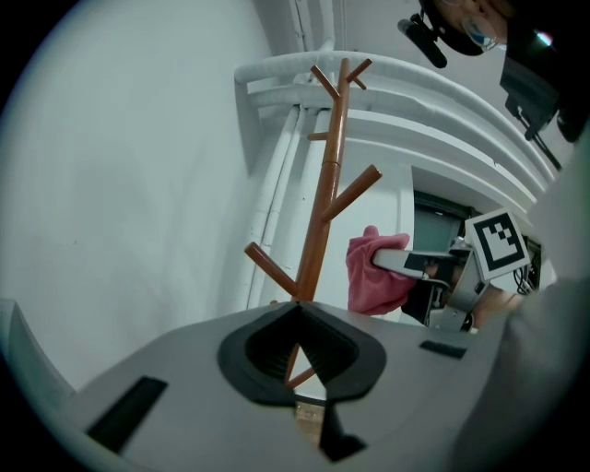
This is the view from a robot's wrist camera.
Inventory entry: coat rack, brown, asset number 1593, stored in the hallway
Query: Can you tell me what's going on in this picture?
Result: A gripper holds a pink cloth near a brown wooden stand with angled pegs, in front of white walls and pipes, with part of a person's head at the top right.
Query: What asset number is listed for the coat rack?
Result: Asset number 1593
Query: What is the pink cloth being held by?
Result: A gripper with a black-and-white marker
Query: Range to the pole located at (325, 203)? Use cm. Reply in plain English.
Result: About 18.7 cm from the camera.
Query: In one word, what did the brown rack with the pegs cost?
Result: Unknown
